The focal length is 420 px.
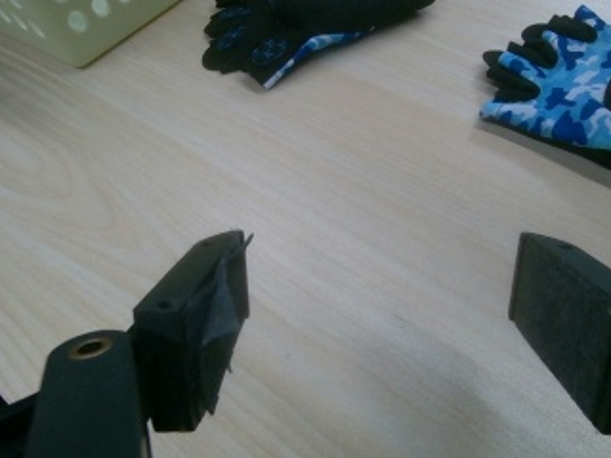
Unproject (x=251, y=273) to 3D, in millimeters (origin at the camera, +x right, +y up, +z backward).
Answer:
(-19, -16, -154)

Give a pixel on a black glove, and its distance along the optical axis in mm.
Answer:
(306, 25), 211 mm

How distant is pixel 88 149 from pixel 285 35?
11.0 cm

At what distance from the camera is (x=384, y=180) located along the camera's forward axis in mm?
169

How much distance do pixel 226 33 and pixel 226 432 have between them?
0.196 meters

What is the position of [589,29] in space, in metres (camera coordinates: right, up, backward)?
(0.136, 0.096, -0.187)

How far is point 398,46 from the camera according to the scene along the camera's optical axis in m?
0.213

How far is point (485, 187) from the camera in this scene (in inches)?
6.29

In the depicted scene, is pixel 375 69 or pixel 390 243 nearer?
pixel 390 243

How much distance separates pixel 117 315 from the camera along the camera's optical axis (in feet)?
0.503

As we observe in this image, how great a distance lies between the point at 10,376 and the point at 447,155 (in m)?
0.179

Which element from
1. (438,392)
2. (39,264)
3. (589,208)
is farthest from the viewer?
(39,264)

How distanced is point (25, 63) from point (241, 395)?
0.231 m

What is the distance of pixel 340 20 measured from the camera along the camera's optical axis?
21.0 centimetres

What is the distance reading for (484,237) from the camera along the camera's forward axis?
148 millimetres

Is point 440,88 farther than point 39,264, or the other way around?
point 440,88

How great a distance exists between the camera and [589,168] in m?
0.157

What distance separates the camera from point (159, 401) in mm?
70
